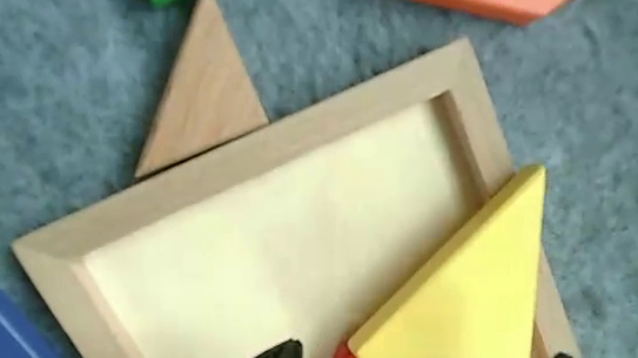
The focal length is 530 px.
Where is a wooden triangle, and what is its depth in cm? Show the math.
Pixel: (208, 107)
Endpoints: (170, 79), (264, 114)
Size in the image = sqrt((264 - 170)**2 + (114 - 79)**2) = 100 px
Actual size ~ 2.2 cm
Distance = focal length * actual size / size in the image = 530 * 2.2 / 100 = 11.7 cm
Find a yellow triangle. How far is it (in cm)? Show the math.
Pixel: (447, 344)
Endpoints: (370, 318), (532, 332)
Size in the image = sqrt((532 - 370)**2 + (332 - 318)**2) = 163 px
Actual size ~ 4.5 cm
Distance = focal length * actual size / size in the image = 530 * 4.5 / 163 = 14.6 cm
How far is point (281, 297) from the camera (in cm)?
14.3
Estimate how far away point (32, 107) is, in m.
0.126
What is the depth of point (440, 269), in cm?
13.8
